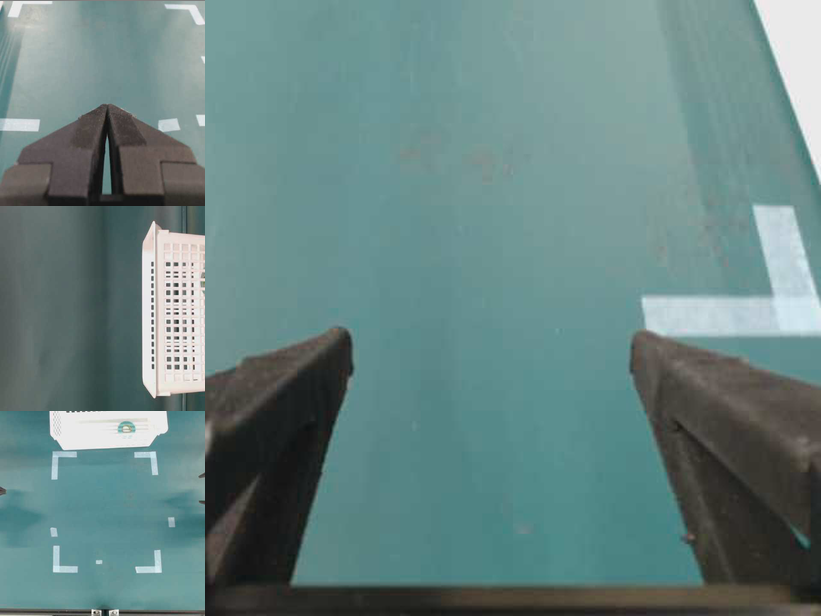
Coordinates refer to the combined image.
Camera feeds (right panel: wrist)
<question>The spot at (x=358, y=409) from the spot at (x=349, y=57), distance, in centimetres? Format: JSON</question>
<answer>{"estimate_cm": 18.2}</answer>
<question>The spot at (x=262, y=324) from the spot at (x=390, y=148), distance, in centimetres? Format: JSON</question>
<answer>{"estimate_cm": 10.1}</answer>
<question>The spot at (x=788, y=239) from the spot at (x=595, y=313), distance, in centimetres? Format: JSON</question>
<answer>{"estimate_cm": 9.6}</answer>
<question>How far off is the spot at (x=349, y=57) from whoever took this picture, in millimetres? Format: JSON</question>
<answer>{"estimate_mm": 385}</answer>
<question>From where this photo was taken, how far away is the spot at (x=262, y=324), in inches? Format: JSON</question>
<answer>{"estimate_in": 11.8}</answer>
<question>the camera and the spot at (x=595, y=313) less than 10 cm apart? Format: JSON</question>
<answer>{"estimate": false}</answer>
